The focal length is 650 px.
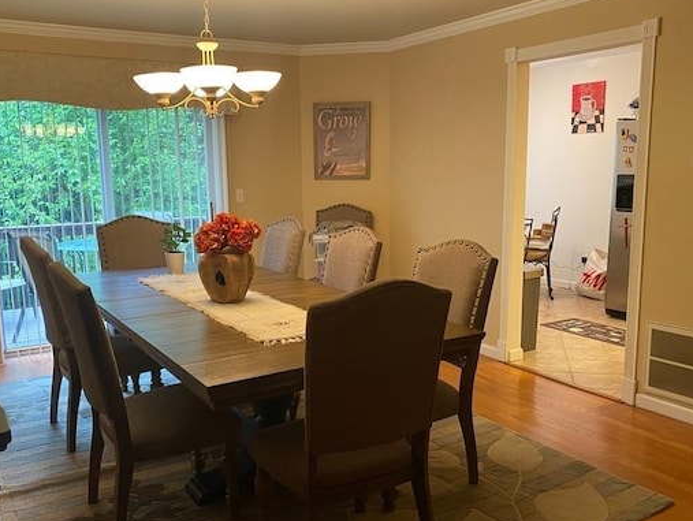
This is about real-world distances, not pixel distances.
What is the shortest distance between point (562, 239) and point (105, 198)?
15.7 ft

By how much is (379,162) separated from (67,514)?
3705mm

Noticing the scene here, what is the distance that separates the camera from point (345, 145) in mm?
5458

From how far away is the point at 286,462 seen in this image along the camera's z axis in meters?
2.07

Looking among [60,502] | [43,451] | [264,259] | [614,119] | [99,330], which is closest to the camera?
[99,330]

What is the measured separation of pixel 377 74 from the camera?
537 centimetres

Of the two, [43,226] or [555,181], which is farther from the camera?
[555,181]

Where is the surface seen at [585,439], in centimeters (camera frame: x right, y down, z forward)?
(121, 90, 328)

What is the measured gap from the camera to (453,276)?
2.87 m

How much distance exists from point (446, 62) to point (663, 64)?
5.65 ft

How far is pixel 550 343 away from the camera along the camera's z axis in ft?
16.5

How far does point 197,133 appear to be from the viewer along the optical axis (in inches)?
205

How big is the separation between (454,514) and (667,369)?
170 centimetres

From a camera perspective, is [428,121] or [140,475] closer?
[140,475]

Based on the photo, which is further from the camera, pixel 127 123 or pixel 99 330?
pixel 127 123

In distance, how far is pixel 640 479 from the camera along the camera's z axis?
2.85 meters

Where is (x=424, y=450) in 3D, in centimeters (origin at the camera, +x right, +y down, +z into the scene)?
(26, 63, 216)

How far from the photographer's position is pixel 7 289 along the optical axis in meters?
4.71

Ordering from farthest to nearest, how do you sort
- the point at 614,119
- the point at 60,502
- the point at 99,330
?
1. the point at 614,119
2. the point at 60,502
3. the point at 99,330

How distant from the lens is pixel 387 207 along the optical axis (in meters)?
5.54

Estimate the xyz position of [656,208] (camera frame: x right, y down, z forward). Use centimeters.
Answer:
(167, -28, 354)

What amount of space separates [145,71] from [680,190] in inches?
143

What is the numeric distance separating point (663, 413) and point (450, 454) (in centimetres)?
133
